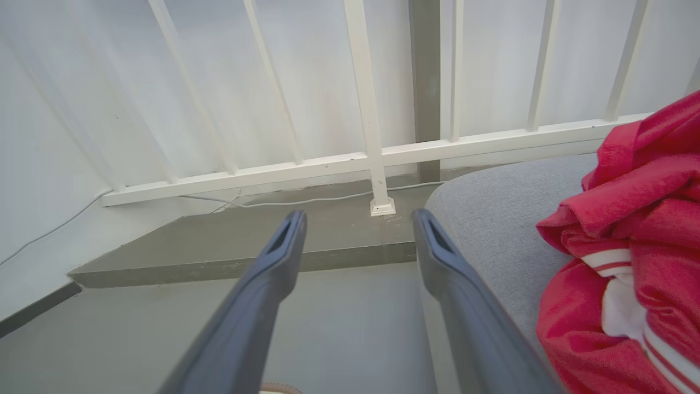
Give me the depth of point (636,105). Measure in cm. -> Around 67.8 centimeters
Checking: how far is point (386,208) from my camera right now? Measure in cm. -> Around 77.4 centimeters
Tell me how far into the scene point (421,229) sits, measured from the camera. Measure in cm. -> Around 9.7 centimeters
